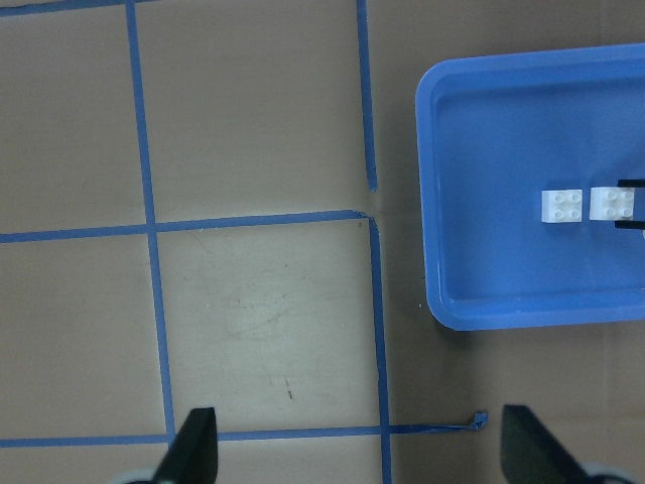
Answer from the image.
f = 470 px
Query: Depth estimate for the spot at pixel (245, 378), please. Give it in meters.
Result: 0.523 m
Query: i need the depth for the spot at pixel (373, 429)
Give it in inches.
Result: 20.5 in
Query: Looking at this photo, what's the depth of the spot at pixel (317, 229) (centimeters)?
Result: 50.4 cm
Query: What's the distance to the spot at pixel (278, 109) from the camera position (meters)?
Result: 0.495 m
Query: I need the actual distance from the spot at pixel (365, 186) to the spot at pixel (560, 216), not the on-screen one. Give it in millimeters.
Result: 199 mm
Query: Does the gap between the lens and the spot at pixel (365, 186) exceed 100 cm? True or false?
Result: False
